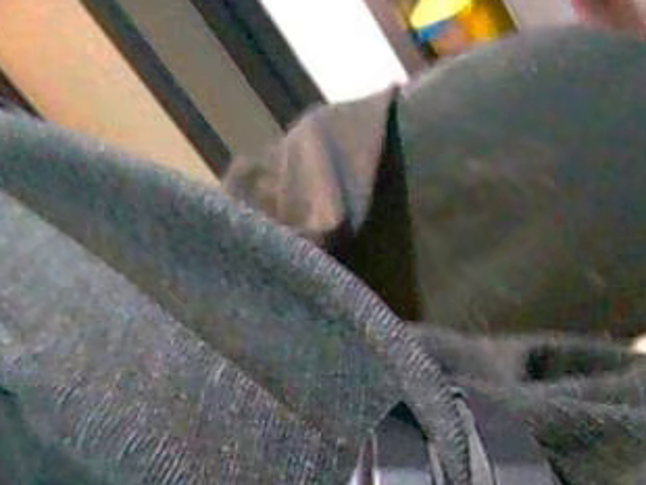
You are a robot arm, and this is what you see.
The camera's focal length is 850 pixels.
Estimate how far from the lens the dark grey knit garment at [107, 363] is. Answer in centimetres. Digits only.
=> 11.0
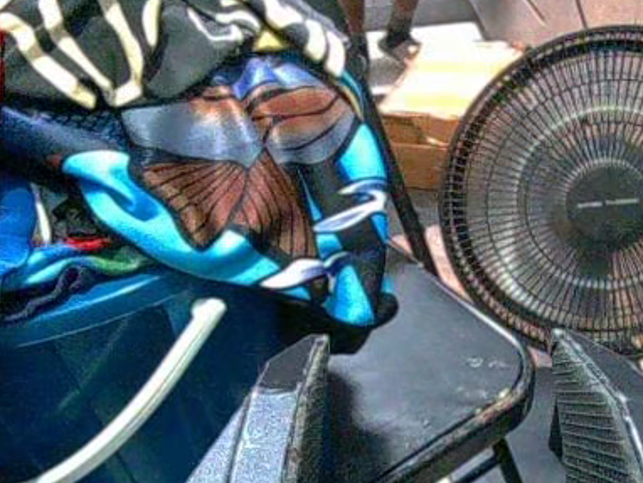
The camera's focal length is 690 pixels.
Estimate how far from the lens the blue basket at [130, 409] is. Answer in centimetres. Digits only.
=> 31.5
